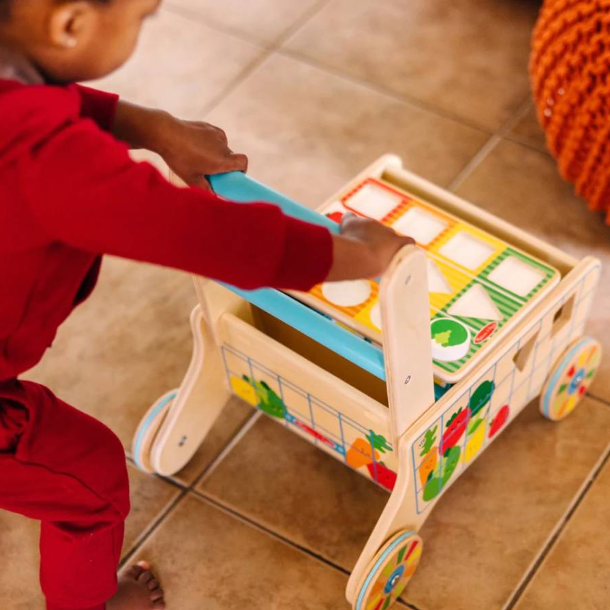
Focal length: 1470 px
Q1. Can you tell how far the shape sorter lid is from the camera? Report lengths in meters.
A1. About 1.36 m.

